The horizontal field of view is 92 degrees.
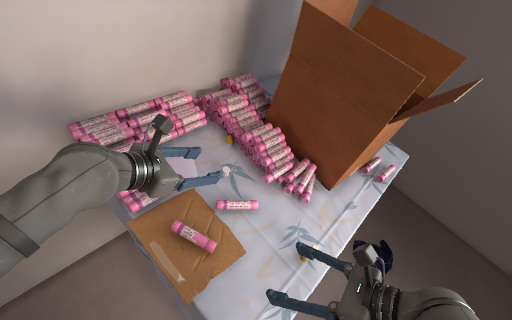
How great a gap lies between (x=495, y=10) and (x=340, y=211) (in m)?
1.357

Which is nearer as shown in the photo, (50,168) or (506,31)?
(50,168)

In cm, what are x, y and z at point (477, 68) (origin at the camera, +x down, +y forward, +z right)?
(-50.0, 136.3, 121.0)

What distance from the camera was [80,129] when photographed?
64.7 centimetres

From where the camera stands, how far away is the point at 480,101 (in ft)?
4.635

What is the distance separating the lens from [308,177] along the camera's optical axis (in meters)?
0.791

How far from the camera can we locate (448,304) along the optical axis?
0.330 metres

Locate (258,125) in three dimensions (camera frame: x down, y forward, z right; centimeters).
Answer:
(-11.8, 85.0, 0.9)

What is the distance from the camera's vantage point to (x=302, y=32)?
26.58 inches

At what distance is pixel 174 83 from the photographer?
0.824 metres

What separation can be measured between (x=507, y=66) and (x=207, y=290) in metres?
1.758

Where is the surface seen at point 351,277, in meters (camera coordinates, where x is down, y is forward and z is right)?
(0.198, 0.421, 0.161)

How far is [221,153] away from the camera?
0.816 metres

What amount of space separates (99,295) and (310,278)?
93.5 cm

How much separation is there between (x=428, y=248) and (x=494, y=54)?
3.935 ft

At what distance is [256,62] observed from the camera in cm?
107.6

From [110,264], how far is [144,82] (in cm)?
86.5

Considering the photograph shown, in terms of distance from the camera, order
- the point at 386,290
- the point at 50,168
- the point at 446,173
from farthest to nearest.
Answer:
the point at 446,173 → the point at 386,290 → the point at 50,168

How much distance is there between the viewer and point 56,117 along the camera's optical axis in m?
0.623

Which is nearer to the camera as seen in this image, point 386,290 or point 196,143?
point 386,290

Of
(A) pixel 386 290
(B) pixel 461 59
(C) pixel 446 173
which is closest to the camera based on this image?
(A) pixel 386 290

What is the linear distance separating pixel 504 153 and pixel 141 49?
1920 mm
